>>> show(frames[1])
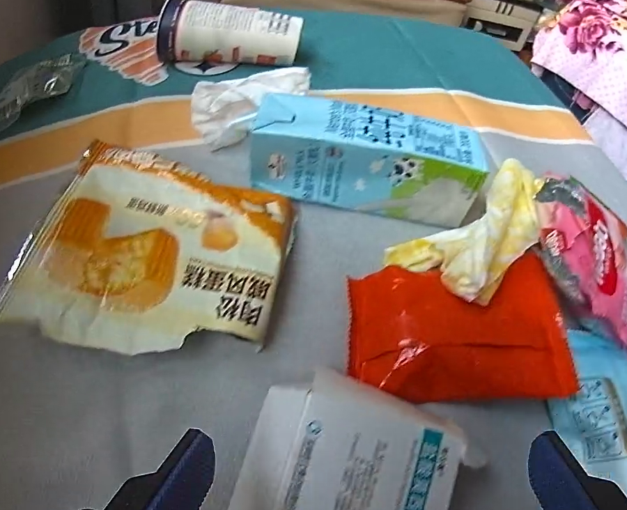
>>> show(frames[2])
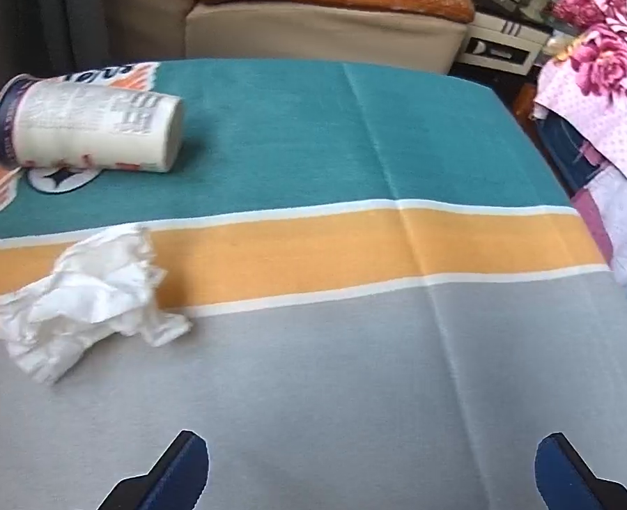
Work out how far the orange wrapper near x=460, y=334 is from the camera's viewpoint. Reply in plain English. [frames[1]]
The camera is 171 mm from the orange wrapper near x=460, y=334.
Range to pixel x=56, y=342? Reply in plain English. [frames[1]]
Somewhere near 173 mm.
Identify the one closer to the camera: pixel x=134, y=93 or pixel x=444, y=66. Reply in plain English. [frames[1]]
The nearer one is pixel x=134, y=93.
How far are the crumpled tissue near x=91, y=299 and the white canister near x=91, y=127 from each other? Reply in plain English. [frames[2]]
Estimated: 103 mm.
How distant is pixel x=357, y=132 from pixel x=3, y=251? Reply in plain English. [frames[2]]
It comes to 227 mm.
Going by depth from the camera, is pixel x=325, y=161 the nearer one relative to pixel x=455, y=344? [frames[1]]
no
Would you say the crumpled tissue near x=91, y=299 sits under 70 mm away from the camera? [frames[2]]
no
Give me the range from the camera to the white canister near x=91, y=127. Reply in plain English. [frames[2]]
Somewhere near 196 mm.
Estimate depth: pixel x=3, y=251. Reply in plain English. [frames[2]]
The camera is 187 mm from pixel x=3, y=251.
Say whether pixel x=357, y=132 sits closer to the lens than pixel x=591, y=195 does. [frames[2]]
yes
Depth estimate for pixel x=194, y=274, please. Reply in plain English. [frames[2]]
Around 197 mm.
